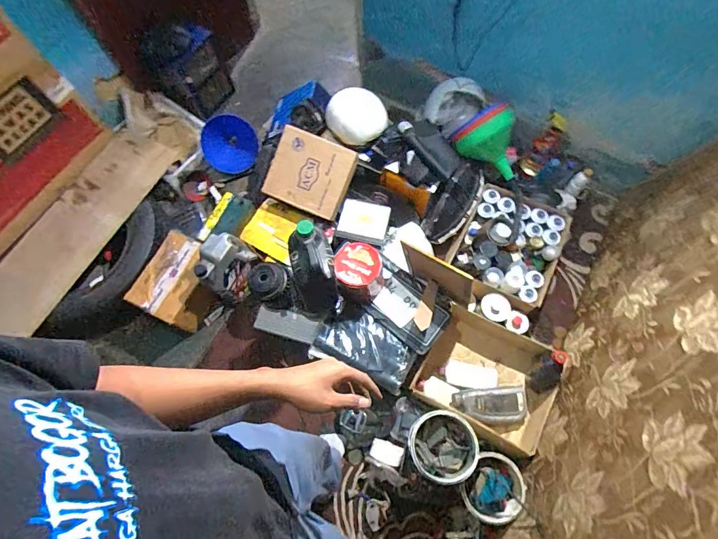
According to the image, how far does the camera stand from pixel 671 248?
106.6 centimetres

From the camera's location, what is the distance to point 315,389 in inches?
19.86

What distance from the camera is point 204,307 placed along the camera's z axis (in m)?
1.422

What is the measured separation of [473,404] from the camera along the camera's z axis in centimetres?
125.7

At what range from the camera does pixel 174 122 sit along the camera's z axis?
1676 mm

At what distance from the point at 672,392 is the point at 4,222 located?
2165 millimetres

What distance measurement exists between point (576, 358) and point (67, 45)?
215.8 cm

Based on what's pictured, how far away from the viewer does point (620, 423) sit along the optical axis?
0.918m

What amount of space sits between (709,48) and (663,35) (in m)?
0.129

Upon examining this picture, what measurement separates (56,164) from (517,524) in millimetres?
2030

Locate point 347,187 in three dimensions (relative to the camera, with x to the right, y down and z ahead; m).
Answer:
(-0.046, -0.316, 1.460)

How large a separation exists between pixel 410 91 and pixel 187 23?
94.6 centimetres

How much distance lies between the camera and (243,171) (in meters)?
1.718

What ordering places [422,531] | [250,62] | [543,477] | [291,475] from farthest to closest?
[250,62], [422,531], [543,477], [291,475]

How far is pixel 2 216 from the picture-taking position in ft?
4.745

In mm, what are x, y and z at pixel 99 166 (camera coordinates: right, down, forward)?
(-1045, -414, 1533)

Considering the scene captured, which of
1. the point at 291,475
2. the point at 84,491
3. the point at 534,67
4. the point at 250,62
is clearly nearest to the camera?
the point at 84,491

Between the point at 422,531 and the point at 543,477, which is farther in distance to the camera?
the point at 422,531

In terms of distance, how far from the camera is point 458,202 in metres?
1.451

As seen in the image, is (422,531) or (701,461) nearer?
(701,461)

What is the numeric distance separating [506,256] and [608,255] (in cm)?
33.8

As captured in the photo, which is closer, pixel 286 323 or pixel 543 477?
pixel 543 477

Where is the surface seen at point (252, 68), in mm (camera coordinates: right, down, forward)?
(-556, -1051, 1987)
